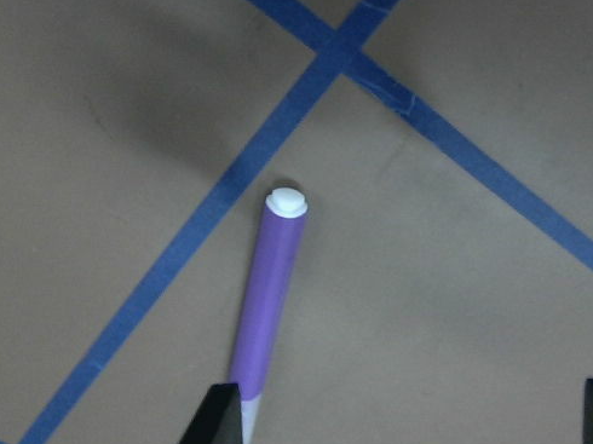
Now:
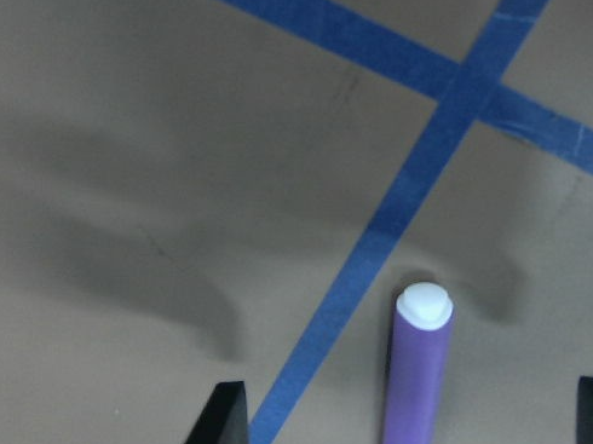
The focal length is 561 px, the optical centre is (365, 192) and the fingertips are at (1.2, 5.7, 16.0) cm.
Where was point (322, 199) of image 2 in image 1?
[224, 107]
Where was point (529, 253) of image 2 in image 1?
[368, 183]
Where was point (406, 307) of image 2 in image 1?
[273, 202]
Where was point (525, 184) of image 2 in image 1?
[371, 129]
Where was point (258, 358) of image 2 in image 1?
[157, 226]
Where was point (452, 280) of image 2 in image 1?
[309, 190]
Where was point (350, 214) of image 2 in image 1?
[242, 124]
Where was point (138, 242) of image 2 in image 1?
[83, 109]
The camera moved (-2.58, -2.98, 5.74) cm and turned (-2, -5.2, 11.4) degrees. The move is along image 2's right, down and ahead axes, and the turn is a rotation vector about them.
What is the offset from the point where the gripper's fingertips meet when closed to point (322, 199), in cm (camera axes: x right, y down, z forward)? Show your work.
Same point in image 1: (224, 107)
Lens distortion: small
With the camera's turn undone = (224, 107) rotated by (2, 5.2, -11.4) degrees = (261, 113)
Parallax in y = 113 − 199 = -86 px
Pixels from centre = 113 − 192 = -79 px
Depth = (focal length × move down − pixels from centre × move ahead) / parallax = (561 × (-2.98) − (-79) × 5.74) / (-86) = (-1671.78 − (-453.46)) / (-86) = -1218.32 / (-86) = 14.2 cm
Right of the camera = (x − centre x) × depth / focal length = (322 − 365) × 14.2 / 561 = -1.1 cm
Down from the camera = (y − centre y) × depth / focal length = (199 − 192) × 14.2 / 561 = 0.2 cm
From the fingertips = (right, down, depth) − fingertips = (-1.1, 0.2, 14.2) − (1.2, 5.7, 16.0) = (-2.3, -5.5, -1.8) cm
If I closed now, would that point be between the fingertips? no
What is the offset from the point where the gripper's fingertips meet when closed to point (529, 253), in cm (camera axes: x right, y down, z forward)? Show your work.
Same point in image 1: (368, 183)
Lens distortion: small
With the camera's turn undone = (368, 183) rotated by (2, 5.2, -11.4) degrees = (415, 158)
Parallax in x = 415 − 529 = -114 px
Pixels from centre = 415 − 365 = 50 px
Depth = (focal length × move right − pixels from centre × move ahead) / parallax = (561 × (-2.58) − 50 × 5.74) / (-114) = (-1447.38 − 287) / (-114) = -1734.38 / (-114) = 15.2 cm
Right of the camera = (x − centre x) × depth / focal length = (529 − 365) × 15.2 / 561 = 4.4 cm
Down from the camera = (y − centre y) × depth / focal length = (253 − 192) × 15.2 / 561 = 1.7 cm
From the fingertips = (right, down, depth) − fingertips = (4.4, 1.7, 15.2) − (1.2, 5.7, 16.0) = (3.2, -4.0, -0.8) cm
If I closed now, would that point be between the fingertips? no
